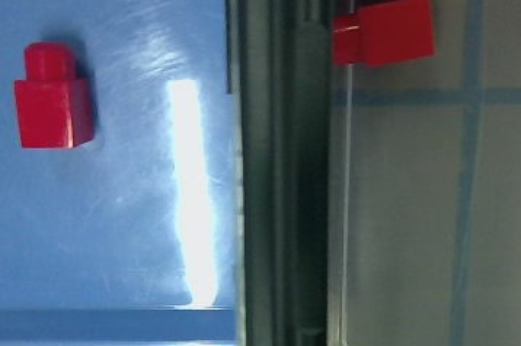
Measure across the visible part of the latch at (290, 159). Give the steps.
Real size: about 3.3 cm
Endpoints: (238, 161), (328, 159)
Size in the image = sqrt((328 - 238)^2 + (161 - 159)^2) = 90 px
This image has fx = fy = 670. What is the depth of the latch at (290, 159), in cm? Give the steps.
Distance from the camera = focal length * real size / size in the image = 670 * 3.3 / 90 = 24.6 cm
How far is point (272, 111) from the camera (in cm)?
23.7
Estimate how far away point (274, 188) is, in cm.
24.5
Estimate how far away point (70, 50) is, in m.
0.387
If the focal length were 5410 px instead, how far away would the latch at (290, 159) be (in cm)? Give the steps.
Distance from the camera = focal length * real size / size in the image = 5410 * 3.3 / 90 = 198.4 cm
